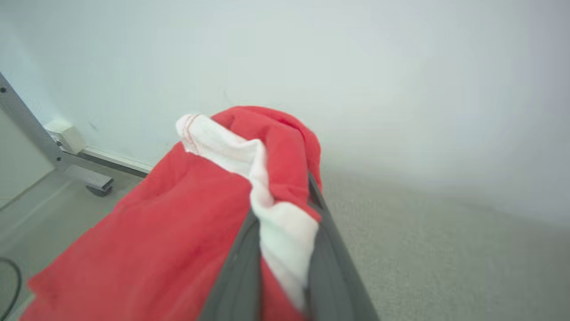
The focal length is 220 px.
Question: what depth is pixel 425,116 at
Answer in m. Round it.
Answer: 0.33 meters

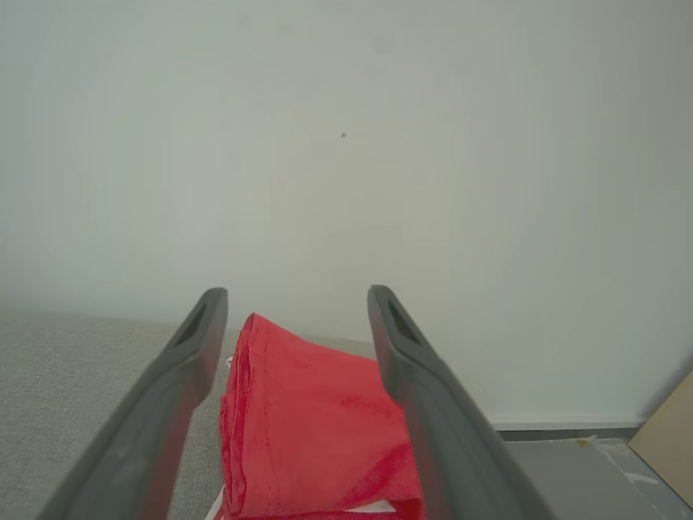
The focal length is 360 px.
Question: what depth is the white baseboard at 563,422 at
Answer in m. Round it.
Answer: 0.72 meters

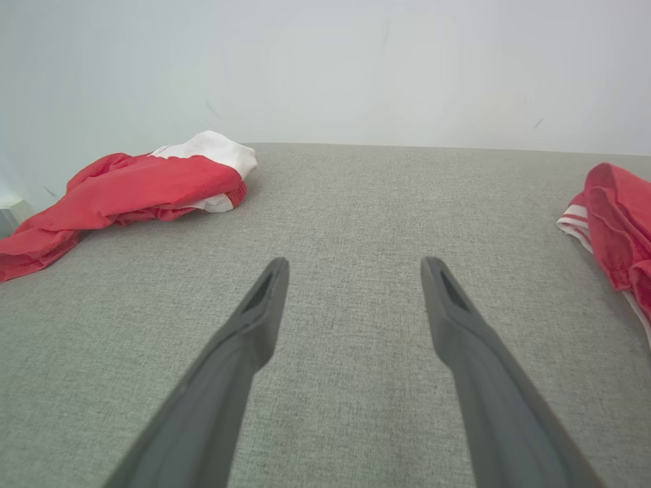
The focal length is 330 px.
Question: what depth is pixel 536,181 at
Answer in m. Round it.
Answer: 0.32 meters

